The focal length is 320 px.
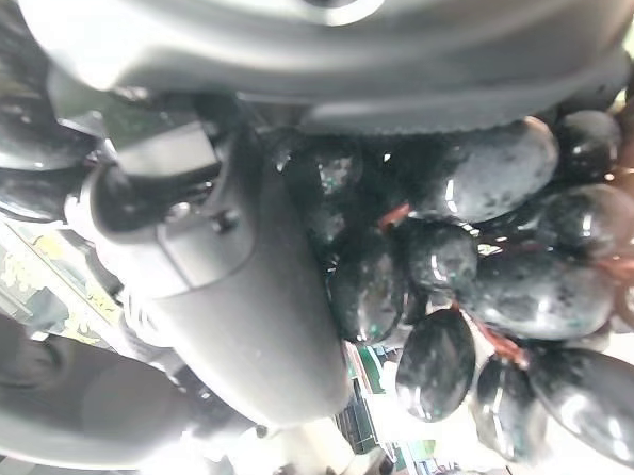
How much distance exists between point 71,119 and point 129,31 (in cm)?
3.3

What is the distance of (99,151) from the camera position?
121 millimetres

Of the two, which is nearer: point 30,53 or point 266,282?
point 266,282

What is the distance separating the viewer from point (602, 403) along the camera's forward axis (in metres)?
0.09

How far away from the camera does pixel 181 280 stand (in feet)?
0.26

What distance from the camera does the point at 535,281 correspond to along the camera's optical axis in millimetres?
90

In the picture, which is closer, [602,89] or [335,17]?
[335,17]

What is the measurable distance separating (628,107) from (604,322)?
0.242 ft

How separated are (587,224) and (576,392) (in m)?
0.05

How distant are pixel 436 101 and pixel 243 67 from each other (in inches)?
1.40

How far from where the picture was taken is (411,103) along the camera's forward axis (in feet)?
0.20

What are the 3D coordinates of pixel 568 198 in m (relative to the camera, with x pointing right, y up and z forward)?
(0.070, 0.011, 0.090)

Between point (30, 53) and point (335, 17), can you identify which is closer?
point (335, 17)

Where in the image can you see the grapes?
[483, 272]

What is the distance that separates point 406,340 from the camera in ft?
0.34

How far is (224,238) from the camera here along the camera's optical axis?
0.08 meters

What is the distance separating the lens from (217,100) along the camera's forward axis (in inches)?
2.57

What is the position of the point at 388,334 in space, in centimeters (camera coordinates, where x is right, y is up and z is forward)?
(2.2, -3.0, 9.7)
